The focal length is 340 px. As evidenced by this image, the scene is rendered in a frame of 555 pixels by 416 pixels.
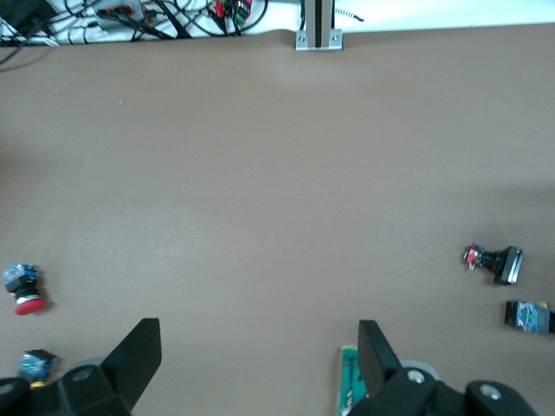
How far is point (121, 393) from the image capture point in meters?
0.115

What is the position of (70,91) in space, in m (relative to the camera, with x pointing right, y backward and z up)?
(-0.393, -0.625, 0.226)

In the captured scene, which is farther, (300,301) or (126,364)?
(300,301)

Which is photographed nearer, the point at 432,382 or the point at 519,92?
the point at 432,382

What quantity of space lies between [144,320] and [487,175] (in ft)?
1.746

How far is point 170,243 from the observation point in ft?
1.759

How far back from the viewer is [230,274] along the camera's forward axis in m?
0.515

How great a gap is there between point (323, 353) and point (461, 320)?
0.655ft

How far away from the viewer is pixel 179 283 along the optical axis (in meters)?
0.520

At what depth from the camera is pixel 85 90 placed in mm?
622

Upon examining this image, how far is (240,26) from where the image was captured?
2.013 ft

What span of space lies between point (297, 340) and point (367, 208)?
0.221 m

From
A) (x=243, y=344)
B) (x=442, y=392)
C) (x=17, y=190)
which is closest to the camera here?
(x=442, y=392)

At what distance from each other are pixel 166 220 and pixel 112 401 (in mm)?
481

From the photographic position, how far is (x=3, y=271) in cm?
55.6

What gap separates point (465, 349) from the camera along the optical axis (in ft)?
1.500

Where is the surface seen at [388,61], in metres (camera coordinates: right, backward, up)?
(0.185, -0.569, 0.257)

